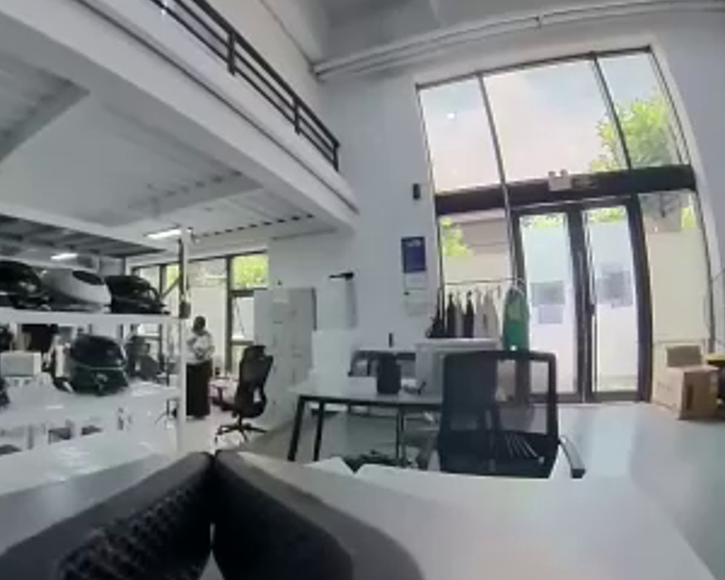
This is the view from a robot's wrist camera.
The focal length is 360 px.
[request] Say which is more distant from the camera: pixel (238, 129) or pixel (146, 59).
[reply] pixel (238, 129)
[request] what is distance of pixel (25, 71) to the camera
Measure in feet. No need to be exact. Say it as you would aloud.
[reply] five feet
[request] ok so pixel (95, 344) and pixel (349, 228), which one is further away from the camera in this shot
[reply] pixel (349, 228)
[request] What's the camera's distance to pixel (259, 279) (feet)? No need to be exact. Say it as you would aloud.
[reply] twenty-one feet
[request] In this picture, how far from the camera is pixel (267, 80) (feet)? No need to be exact. Say it as you would aloud.
[reply] twelve feet
[request] dist pixel (259, 279) to pixel (238, 129) (feet)? No need to be exact. Say it as you would aloud.
[reply] thirteen feet
